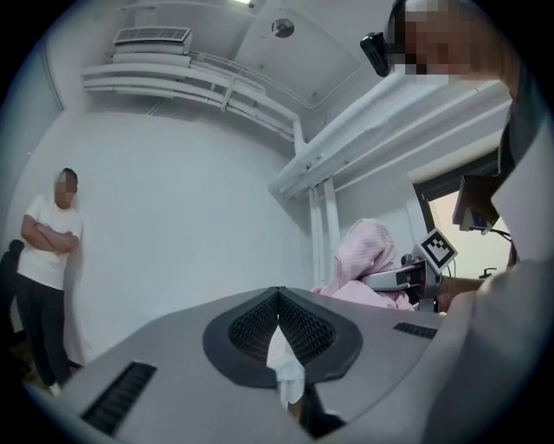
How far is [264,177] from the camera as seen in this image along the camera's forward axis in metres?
1.43

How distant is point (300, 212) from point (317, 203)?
1.304ft

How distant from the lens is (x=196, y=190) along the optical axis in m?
1.01

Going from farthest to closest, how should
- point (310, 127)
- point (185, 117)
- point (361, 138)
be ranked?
point (310, 127)
point (185, 117)
point (361, 138)

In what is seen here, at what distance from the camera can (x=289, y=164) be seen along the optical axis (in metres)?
1.08

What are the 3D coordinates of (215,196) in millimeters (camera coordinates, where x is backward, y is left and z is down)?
(-1087, 543, -233)

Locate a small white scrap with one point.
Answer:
(284, 368)

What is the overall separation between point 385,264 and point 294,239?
4.080 ft

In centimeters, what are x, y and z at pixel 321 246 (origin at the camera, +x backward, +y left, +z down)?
(-106.6, -37.7, 20.5)

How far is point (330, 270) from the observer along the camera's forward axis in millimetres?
962

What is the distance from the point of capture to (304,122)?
1625 mm

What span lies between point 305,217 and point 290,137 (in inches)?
40.57

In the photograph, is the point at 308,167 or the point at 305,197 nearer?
the point at 308,167

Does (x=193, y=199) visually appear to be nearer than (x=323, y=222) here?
Yes

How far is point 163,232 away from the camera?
79.6cm

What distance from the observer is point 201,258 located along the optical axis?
2.960ft

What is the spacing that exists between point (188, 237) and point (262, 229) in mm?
653

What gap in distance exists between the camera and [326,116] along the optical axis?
4.089 ft
